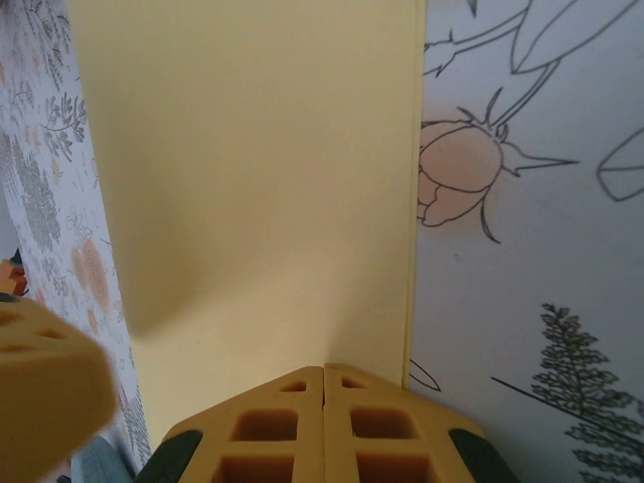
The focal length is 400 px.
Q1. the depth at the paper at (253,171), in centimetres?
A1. About 9.6 centimetres.

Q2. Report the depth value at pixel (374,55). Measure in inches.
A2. Roughly 2.6 inches from the viewpoint.

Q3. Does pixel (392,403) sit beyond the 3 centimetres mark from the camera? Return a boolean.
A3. true

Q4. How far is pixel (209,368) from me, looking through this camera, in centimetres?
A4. I'd say 14.1 centimetres.

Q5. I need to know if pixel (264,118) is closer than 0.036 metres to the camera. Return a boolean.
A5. false

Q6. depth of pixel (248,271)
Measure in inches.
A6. 4.2 inches, roughly.

